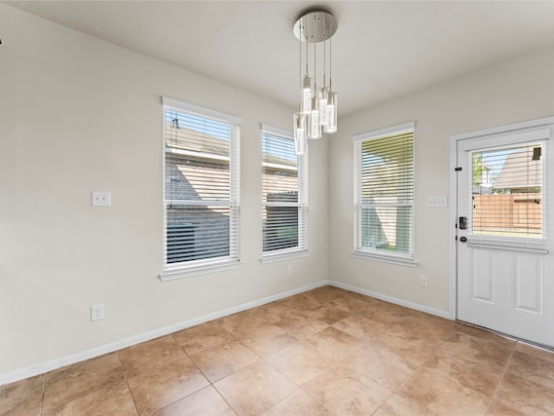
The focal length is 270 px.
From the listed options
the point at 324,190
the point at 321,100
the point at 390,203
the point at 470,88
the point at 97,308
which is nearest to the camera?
the point at 321,100

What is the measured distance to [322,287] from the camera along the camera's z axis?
4067 mm

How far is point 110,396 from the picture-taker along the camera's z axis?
1815 millimetres

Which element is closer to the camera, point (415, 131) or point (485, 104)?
point (485, 104)

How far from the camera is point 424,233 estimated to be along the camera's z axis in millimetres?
3142

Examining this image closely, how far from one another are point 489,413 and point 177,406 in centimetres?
192

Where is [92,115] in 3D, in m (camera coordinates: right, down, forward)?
(-1.55, -0.77, 2.30)

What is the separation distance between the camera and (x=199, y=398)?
1.77 meters

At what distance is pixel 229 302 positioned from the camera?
3127 millimetres

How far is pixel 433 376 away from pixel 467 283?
131 cm

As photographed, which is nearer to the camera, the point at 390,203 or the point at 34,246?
the point at 34,246

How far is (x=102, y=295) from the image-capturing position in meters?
2.35

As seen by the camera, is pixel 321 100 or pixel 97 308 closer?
pixel 321 100

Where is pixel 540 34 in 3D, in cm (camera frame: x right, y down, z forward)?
(217, -142, 212)

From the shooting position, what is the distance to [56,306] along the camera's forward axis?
2155 millimetres

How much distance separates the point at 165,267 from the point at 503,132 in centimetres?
358

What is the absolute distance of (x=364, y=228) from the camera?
384cm

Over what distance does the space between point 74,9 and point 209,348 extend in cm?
287

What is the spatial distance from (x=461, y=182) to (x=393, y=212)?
89cm

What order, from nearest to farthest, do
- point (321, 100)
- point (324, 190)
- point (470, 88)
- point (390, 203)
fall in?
point (321, 100) < point (470, 88) < point (390, 203) < point (324, 190)

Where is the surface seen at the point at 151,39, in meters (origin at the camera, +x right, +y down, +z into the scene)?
(-1.07, -1.44, 2.33)

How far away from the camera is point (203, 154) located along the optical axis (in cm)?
297

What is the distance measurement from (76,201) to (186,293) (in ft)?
4.27
